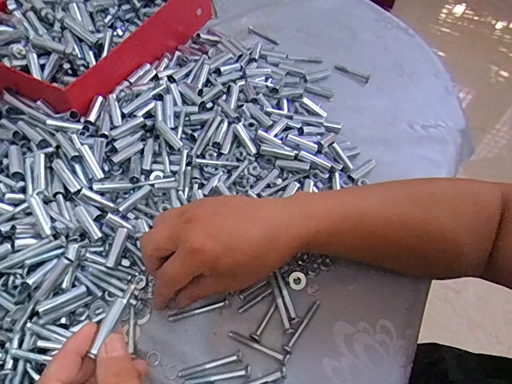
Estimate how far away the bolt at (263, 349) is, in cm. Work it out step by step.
Edges: (228, 334), (287, 360)
Real size: about 5.7 cm
Size in the image = sqrt((287 - 228)^2 + (360 - 334)^2) = 64 px
Focal length: about 360 px
Distance from the camera = focal length * real size / size in the image = 360 * 5.7 / 64 = 32.1 cm
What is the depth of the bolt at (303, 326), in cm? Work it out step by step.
Edges: (318, 300), (286, 351)
Real size: about 5.4 cm
Size in the image = sqrt((318 - 286)^2 + (351 - 300)^2) = 60 px
Distance from the camera = focal length * real size / size in the image = 360 * 5.4 / 60 = 32.4 cm
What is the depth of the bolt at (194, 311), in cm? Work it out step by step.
Edges: (167, 319), (228, 302)
Real size: about 5.8 cm
Size in the image = sqrt((228 - 167)^2 + (319 - 302)^2) = 63 px
Distance from the camera = focal length * real size / size in the image = 360 * 5.8 / 63 = 33.1 cm
